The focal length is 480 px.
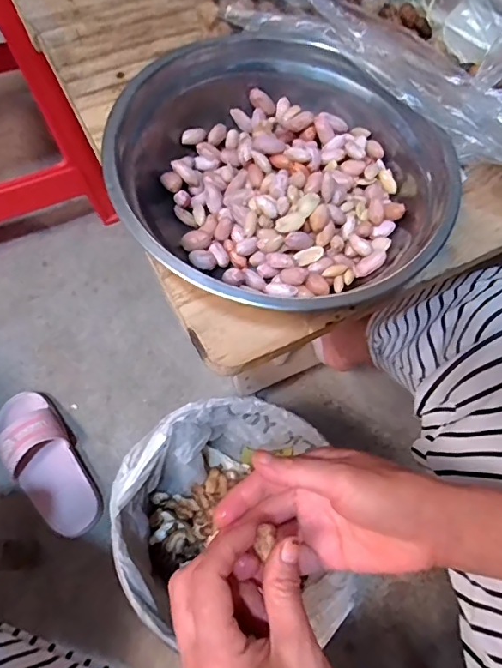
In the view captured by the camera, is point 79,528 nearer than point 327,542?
No

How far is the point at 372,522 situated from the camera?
0.901 feet

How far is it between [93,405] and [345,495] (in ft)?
2.046

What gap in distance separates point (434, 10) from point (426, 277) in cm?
26.6

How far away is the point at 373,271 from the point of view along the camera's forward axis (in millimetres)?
292

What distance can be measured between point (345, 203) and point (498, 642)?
34.1 cm

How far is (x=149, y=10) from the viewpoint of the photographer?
412mm

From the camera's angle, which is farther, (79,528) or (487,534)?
(79,528)

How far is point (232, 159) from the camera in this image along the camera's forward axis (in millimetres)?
325

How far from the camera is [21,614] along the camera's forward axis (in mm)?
660

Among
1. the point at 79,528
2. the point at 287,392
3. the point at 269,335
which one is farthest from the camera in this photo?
the point at 287,392

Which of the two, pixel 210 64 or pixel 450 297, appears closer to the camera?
pixel 210 64

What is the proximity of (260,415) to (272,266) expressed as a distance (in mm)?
311

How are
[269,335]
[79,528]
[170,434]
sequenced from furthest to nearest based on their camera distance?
1. [79,528]
2. [170,434]
3. [269,335]

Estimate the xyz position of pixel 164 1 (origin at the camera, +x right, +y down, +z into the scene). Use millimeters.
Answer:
(-77, -295, 420)

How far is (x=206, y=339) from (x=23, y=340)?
67.3cm

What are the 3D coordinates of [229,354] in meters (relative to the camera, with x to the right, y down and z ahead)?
(-0.013, 0.012, 0.286)

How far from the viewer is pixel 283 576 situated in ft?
0.849

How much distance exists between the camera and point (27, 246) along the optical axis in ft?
3.071

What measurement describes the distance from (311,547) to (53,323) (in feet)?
2.334

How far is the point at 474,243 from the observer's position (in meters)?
0.331

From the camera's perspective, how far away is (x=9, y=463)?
2.334ft

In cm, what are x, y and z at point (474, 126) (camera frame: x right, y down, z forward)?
(13.6, -12.6, 28.8)
